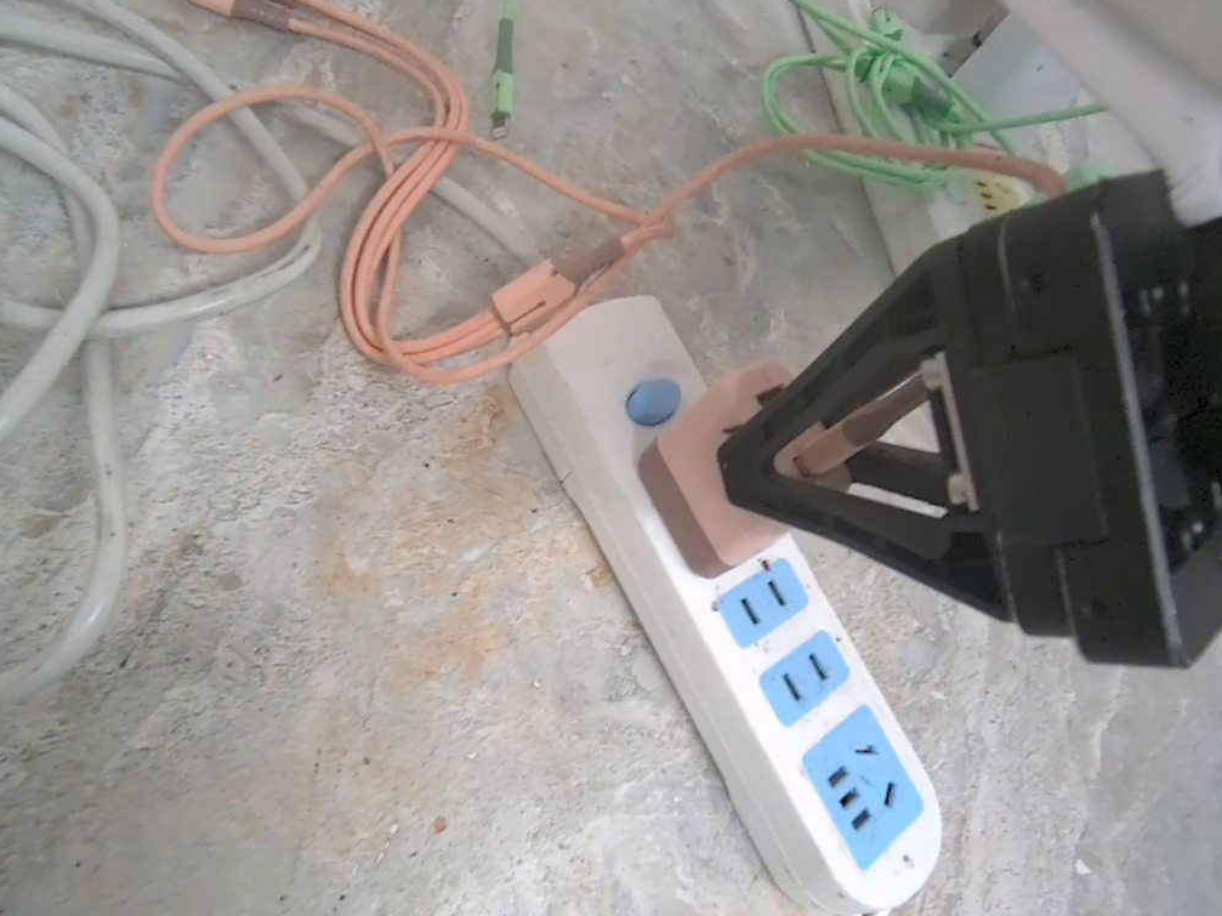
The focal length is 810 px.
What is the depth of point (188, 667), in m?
0.198
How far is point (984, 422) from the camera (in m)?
0.148
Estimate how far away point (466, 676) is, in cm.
22.5
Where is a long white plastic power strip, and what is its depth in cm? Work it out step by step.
Position in the image: (823, 774)
Endpoints: (660, 658), (812, 573)
Span in pixels = sqrt((812 - 660)^2 + (658 - 573)^2) = 174 px
Physical span: about 5.4 cm
Distance from the camera = focal length * physical span / span in pixels = 810 * 5.4 / 174 = 25.1 cm
